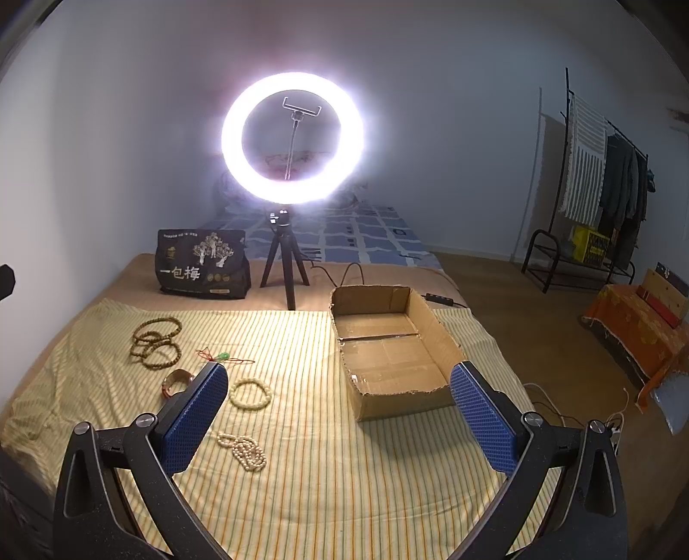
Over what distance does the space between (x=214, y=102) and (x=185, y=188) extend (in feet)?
1.665

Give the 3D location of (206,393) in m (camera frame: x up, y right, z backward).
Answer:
(-0.040, -0.050, -0.085)

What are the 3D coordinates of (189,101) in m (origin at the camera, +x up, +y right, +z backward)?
(0.786, -0.637, -0.784)

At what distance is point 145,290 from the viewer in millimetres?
549

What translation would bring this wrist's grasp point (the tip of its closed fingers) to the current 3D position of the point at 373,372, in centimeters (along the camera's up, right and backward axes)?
(-9.7, 5.2, -26.8)

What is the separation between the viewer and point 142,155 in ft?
2.027

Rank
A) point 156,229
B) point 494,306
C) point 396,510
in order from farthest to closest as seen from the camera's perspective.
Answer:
1. point 494,306
2. point 156,229
3. point 396,510

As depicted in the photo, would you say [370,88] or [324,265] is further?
[370,88]

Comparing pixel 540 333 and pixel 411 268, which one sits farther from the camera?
pixel 540 333

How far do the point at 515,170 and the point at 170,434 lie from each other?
2.274 metres

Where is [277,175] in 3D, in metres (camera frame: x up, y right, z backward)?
(0.213, -0.118, -0.470)

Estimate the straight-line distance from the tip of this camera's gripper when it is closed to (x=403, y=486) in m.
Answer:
0.233

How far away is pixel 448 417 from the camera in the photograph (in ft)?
1.062

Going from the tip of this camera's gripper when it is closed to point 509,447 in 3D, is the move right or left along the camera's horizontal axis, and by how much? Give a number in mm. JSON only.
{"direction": "right", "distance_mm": 49}

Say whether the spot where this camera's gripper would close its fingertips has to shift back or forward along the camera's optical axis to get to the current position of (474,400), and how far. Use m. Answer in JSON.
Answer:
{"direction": "back", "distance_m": 0.046}

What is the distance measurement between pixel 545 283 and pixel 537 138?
1.168 m

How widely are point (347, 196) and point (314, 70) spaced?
0.982 metres

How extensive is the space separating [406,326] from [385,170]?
1441 millimetres

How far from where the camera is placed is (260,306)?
55.3 cm

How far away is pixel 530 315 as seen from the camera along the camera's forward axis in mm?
1193

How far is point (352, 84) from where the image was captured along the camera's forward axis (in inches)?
53.50

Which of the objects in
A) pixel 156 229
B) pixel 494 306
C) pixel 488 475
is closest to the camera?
pixel 488 475

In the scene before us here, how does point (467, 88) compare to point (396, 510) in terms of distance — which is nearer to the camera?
point (396, 510)

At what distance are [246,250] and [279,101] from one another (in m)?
0.536

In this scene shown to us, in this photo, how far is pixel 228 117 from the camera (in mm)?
379

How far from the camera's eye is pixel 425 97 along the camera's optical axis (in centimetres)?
138.2

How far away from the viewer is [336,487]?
235 millimetres
